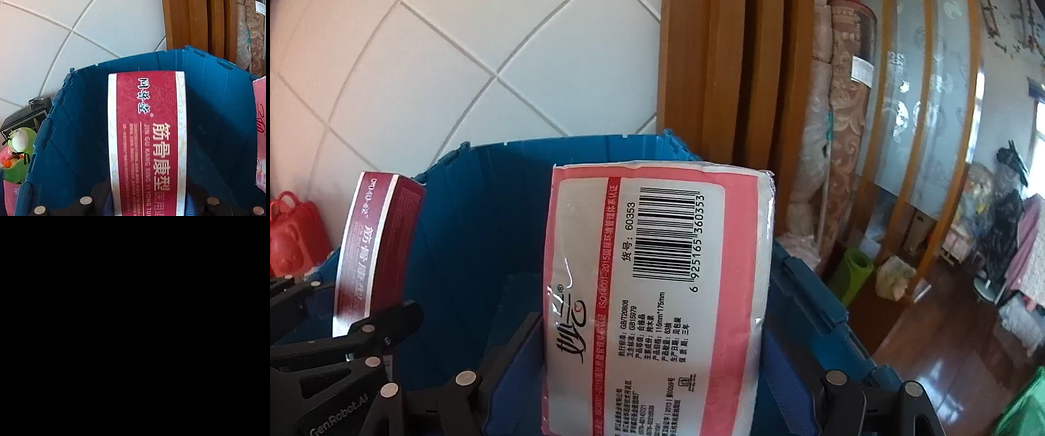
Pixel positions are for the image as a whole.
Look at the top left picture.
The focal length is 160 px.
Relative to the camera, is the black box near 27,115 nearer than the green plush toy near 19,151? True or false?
False

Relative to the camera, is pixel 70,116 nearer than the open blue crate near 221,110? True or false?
True

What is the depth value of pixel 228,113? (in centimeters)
Pixel 228,113 sits about 32.2 centimeters away.

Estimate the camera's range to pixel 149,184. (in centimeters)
Looks like 8.5 centimeters.

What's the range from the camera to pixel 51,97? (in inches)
The depth is 26.7 inches.

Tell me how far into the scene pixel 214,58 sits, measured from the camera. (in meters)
That's 0.347 meters.

